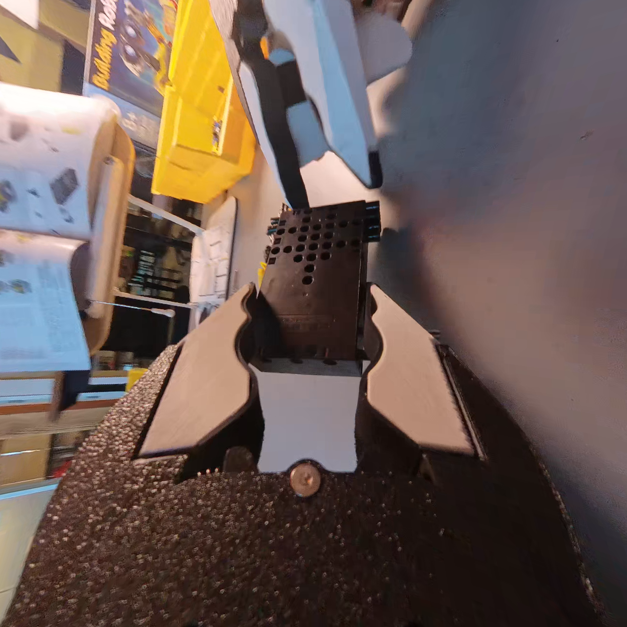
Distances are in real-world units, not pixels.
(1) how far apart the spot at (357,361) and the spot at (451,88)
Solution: Roughly 0.163 m.
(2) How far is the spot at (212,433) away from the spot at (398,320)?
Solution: Roughly 0.076 m.
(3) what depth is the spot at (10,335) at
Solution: Roughly 0.312 m.
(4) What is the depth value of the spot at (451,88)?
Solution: Roughly 0.149 m.
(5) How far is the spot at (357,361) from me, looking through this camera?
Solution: Roughly 0.114 m.
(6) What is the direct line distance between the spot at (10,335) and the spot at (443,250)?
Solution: Roughly 0.465 m.
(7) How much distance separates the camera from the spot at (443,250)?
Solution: Roughly 0.142 m.
